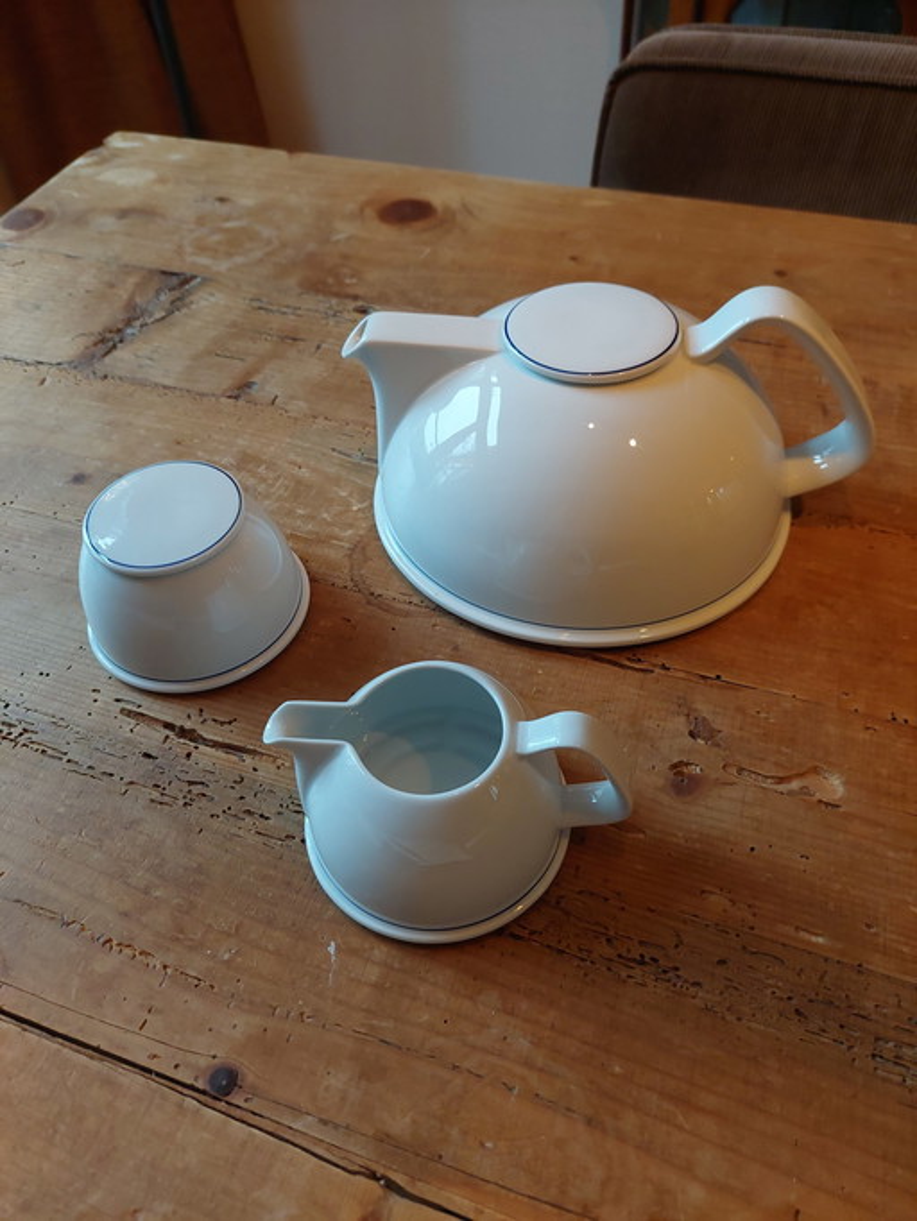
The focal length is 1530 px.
Find the true width of the white porcelain teapot near (593, 459). Roughly is fine.
Answer: ~0.22 metres.
Quick one: is the white sugar bowl under 0.058 metres wide? Reply YES or NO.
Answer: NO.
Work out how long the teapot lid is. Roughly is fine.
Answer: ~0.08 metres.
